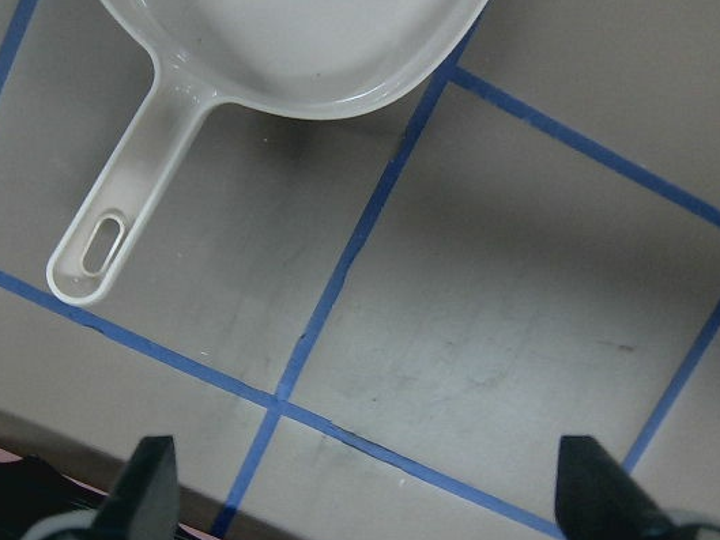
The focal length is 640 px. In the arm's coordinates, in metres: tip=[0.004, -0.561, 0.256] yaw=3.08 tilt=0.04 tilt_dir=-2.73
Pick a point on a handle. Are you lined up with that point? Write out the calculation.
Handle: pixel (94, 249)
Where the gripper would land: (333, 276)
Offset right in the picture ≈ -0.134 m
Offset up in the picture ≈ 0.027 m
Picture right, in the arm's axes = (cos(yaw), sin(yaw)) = (cos(3.08), sin(3.08)) = (-0.998, 0.062)
Picture up, in the arm's axes = (-sin(yaw), cos(yaw)) = (-0.062, -0.998)
Move = offset right · picture right + offset up · picture up = -0.134 · (-0.998, 0.062) + 0.027 · (-0.062, -0.998) = (0.132, -0.035) m
Target = tip + move = (0.004, -0.561) + (0.132, -0.035) = (0.136, -0.596) m
Distance to move = √(0.132² + (-0.035)²) = 0.137 m
Lined up (within 0.02 m)? 0.137 ≥ 0.02, so no
